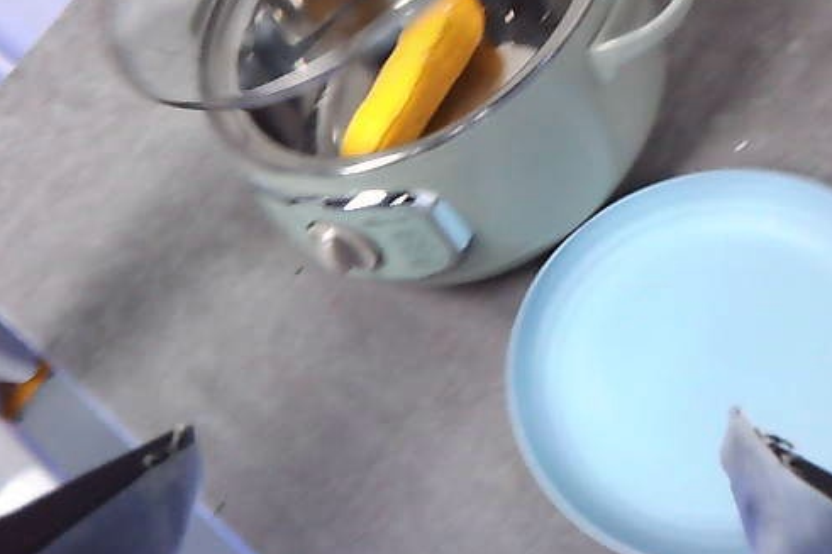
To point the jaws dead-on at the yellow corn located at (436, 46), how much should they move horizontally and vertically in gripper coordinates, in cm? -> 1.9 centimetres left, 4.9 centimetres up
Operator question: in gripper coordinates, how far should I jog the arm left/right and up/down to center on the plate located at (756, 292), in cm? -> 14.5 centimetres right, 6.4 centimetres down
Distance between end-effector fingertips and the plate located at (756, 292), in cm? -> 29.3 centimetres
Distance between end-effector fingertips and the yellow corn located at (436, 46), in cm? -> 34.7 centimetres
